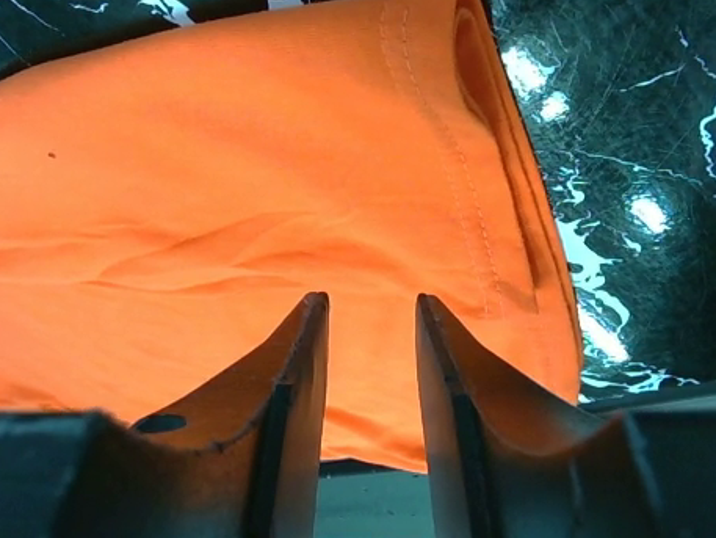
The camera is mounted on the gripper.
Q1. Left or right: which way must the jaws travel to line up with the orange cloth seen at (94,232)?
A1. Left.

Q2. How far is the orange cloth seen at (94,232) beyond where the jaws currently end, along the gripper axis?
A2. Around 9.0 centimeters.

